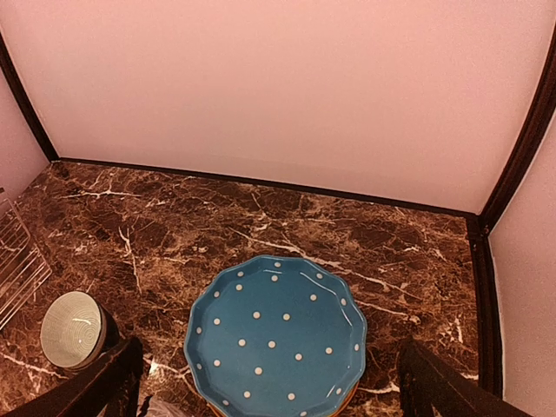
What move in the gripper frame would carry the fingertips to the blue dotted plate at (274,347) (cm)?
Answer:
0.4 cm right / 17.8 cm down / 14.5 cm forward
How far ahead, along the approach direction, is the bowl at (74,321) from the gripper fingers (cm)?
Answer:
about 17.5 cm
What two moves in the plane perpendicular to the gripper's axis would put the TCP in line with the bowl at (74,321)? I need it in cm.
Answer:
27.9 cm left / 20.4 cm down
